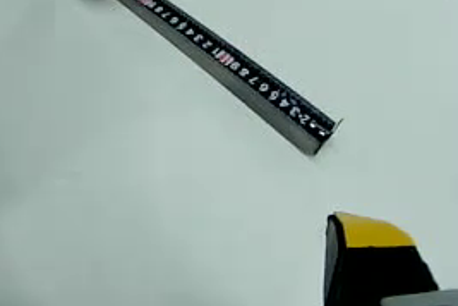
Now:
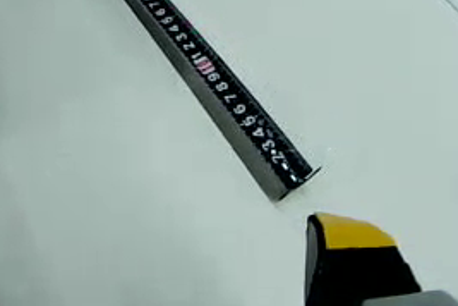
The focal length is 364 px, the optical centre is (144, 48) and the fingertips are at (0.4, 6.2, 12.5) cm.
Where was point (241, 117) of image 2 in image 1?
[266, 94]
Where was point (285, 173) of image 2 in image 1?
[314, 130]
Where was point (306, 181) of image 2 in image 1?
[332, 133]
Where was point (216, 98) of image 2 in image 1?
[243, 83]
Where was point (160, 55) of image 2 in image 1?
[184, 58]
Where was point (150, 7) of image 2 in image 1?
[163, 18]
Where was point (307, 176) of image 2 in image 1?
[333, 128]
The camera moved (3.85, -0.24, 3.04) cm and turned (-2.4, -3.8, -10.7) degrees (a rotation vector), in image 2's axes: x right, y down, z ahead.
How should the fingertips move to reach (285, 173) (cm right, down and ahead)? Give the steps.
Same point in image 1: (314, 130)
Lens distortion: too large to triangulate
Depth ≈ 19.0 cm
Right of the camera ≈ 8.1 cm
Down from the camera ≈ 7.2 cm
Offset = (right, down, depth) - fingertips = (8.1, 7.2, 19.0) - (0.4, 6.2, 12.5) = (7.7, 1.0, 6.5) cm
Between the fingers? no
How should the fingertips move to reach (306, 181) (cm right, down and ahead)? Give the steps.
Same point in image 1: (332, 133)
Lens distortion: too large to triangulate
Depth ≈ 19.1 cm
Right of the camera ≈ 9.6 cm
Down from the camera ≈ 7.9 cm
Offset = (right, down, depth) - fingertips = (9.6, 7.9, 19.1) - (0.4, 6.2, 12.5) = (9.2, 1.7, 6.6) cm
Between the fingers? no
